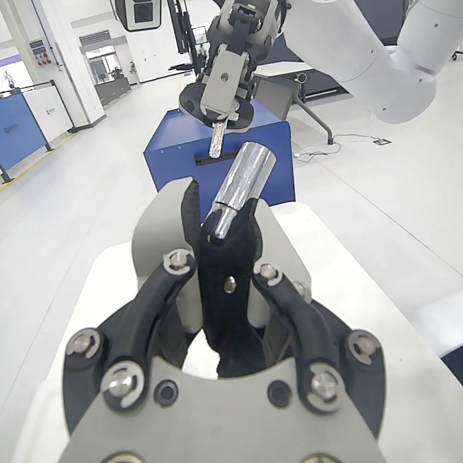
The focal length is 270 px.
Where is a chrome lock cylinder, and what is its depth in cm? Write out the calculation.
Position in the image: (237, 188)
Opposite edges: (223, 182), (253, 198)
Apparent size = √((253 - 223)² + (198 - 182)²) = 34 px
True size ≈ 1.7 cm
Depth = focal length · true size / apparent size = 270 · 1.7 / 34 = 13.5 cm
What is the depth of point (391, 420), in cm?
29.7
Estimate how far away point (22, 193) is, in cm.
318.2
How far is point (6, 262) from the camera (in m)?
1.894
